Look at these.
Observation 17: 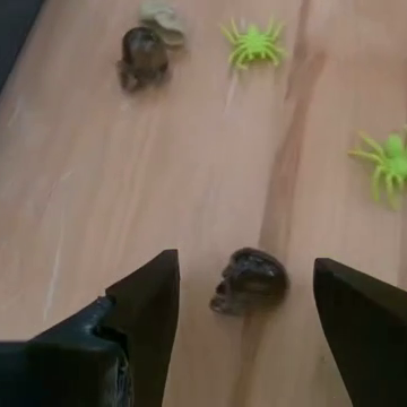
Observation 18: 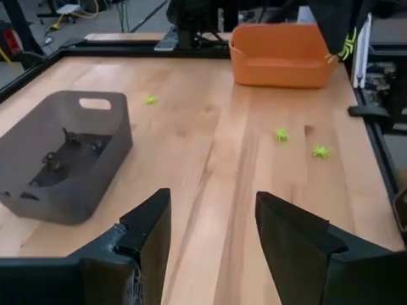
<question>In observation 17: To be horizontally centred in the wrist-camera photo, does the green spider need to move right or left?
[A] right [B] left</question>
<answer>B</answer>
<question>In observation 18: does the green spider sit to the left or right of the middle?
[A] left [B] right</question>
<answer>B</answer>
